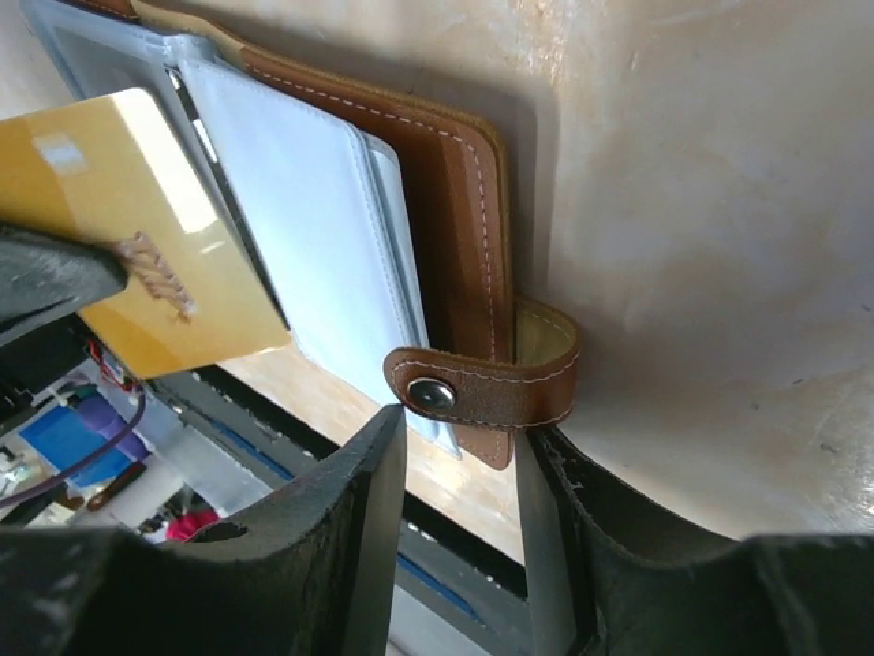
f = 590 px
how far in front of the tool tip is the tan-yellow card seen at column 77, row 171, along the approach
Approx. 4.2 cm

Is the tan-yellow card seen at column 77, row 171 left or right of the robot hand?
Left

